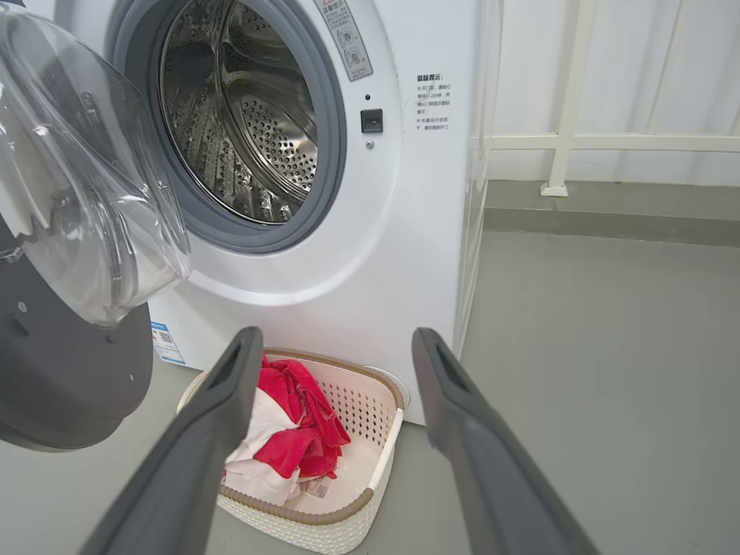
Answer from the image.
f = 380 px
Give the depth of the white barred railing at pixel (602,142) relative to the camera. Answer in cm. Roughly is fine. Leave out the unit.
115
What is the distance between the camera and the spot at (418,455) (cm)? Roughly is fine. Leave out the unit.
57
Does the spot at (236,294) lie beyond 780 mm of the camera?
No
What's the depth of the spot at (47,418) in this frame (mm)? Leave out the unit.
207
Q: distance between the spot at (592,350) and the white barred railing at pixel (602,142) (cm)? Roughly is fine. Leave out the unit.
69
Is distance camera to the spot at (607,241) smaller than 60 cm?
No
